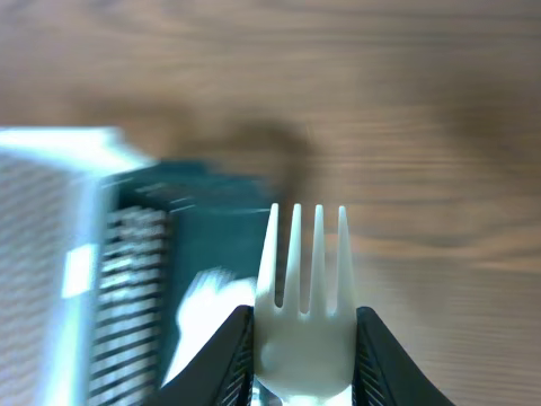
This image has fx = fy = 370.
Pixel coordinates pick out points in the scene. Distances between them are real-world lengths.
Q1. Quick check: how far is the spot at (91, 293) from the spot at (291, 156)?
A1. ~190 mm

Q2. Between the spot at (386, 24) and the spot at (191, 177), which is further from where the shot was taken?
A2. the spot at (386, 24)

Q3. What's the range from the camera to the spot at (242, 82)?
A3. ~353 mm

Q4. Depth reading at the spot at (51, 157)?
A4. ~329 mm

